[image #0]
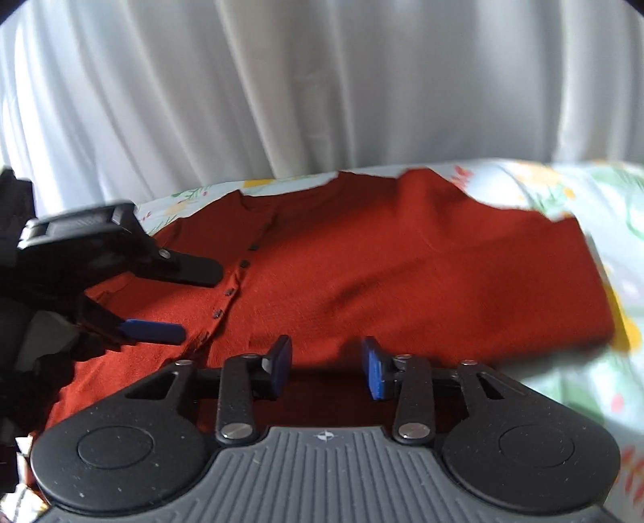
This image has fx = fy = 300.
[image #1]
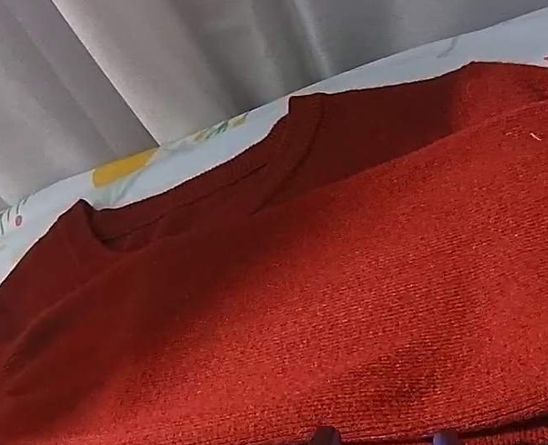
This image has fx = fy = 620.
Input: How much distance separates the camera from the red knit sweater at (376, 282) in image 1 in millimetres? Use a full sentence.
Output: From the lens, the red knit sweater at (376, 282) in image 1 is about 230 millimeters away.
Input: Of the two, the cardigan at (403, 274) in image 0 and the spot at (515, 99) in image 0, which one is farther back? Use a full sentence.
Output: Ranking the cardigan at (403, 274) in image 0 and the spot at (515, 99) in image 0 by depth, the farther comes out as the spot at (515, 99) in image 0.
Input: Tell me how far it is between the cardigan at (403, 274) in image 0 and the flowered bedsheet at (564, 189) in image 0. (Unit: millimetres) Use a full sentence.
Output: The straight-line distance between the cardigan at (403, 274) in image 0 and the flowered bedsheet at (564, 189) in image 0 is 246 millimeters.
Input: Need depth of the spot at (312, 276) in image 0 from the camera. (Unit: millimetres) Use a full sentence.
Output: The distance between the camera and the spot at (312, 276) in image 0 comes out to 273 millimeters.
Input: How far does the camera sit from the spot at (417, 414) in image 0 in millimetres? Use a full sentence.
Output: From where the picture was taken, the spot at (417, 414) in image 0 is about 63 millimeters away.
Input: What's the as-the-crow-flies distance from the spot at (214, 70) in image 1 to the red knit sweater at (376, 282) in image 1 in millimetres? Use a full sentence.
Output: From the spot at (214, 70) in image 1 to the red knit sweater at (376, 282) in image 1 it is 282 millimeters.
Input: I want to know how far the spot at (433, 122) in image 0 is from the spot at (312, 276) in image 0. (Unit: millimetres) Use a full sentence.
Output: The actual distance between the spot at (433, 122) in image 0 and the spot at (312, 276) in image 0 is close to 327 millimeters.
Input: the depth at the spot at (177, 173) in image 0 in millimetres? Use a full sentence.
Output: The z-distance from the camera to the spot at (177, 173) in image 0 is 585 millimeters.
